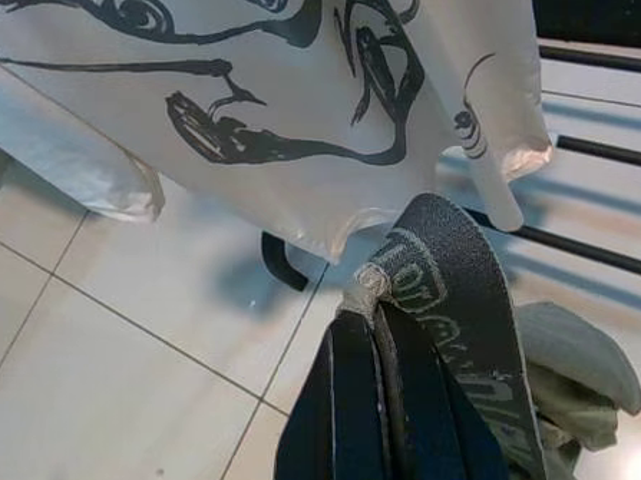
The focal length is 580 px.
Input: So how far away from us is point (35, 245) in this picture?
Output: approximately 1.193 metres
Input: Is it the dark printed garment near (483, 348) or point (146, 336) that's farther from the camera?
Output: point (146, 336)
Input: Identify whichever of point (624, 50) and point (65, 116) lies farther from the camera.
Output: point (624, 50)
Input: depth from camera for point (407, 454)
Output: approximately 0.073 metres
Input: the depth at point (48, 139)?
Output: approximately 0.428 metres
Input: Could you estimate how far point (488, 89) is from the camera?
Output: approximately 0.467 metres
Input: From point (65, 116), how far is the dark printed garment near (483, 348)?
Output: approximately 0.397 metres
